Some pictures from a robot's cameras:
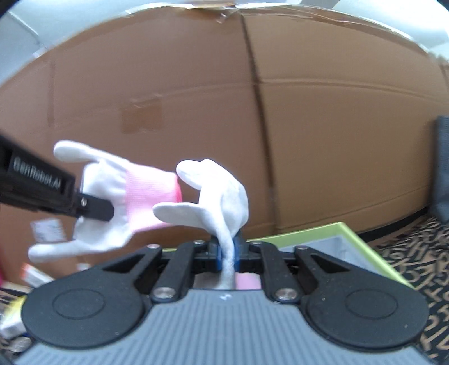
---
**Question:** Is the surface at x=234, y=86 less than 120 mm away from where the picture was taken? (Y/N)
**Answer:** N

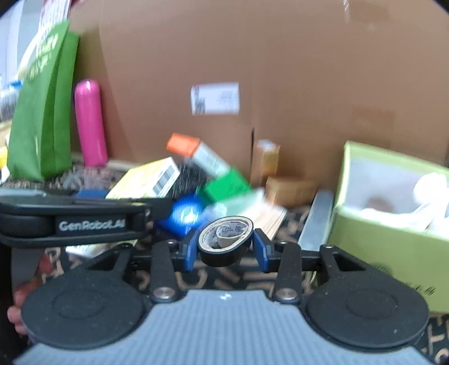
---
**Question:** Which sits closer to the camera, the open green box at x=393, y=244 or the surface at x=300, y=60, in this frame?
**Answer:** open green box at x=393, y=244

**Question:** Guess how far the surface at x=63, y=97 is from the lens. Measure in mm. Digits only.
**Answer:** 313

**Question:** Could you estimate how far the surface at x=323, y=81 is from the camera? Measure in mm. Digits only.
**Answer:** 222

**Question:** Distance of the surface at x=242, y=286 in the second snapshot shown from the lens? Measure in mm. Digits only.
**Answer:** 160

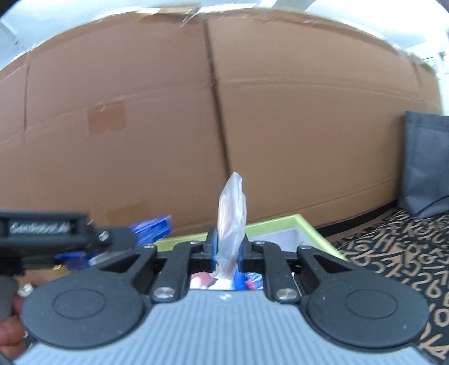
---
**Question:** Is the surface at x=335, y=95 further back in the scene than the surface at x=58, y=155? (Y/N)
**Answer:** Y

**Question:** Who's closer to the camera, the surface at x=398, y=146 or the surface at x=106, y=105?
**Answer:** surface at x=106, y=105

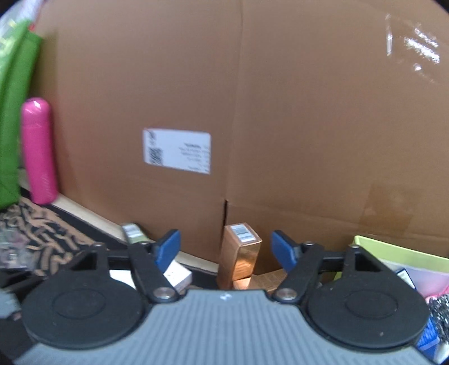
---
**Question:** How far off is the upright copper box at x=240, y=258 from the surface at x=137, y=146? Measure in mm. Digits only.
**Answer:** 167

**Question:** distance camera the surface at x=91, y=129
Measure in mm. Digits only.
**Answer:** 233

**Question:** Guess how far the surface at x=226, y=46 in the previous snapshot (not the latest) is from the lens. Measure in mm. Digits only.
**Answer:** 276

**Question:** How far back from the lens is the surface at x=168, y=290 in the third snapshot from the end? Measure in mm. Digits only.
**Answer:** 62

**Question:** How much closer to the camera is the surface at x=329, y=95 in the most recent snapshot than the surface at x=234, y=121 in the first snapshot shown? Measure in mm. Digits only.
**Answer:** 119

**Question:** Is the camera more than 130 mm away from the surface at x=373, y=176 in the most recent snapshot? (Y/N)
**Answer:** Y

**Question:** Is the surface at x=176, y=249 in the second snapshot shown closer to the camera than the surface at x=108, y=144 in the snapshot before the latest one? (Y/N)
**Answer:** Y

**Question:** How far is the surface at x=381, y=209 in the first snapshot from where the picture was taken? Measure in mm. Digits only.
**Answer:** 316

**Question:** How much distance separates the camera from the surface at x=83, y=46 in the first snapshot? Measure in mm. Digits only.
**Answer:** 204

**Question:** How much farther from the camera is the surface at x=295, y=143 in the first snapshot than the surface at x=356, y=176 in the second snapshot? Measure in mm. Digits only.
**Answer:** 43

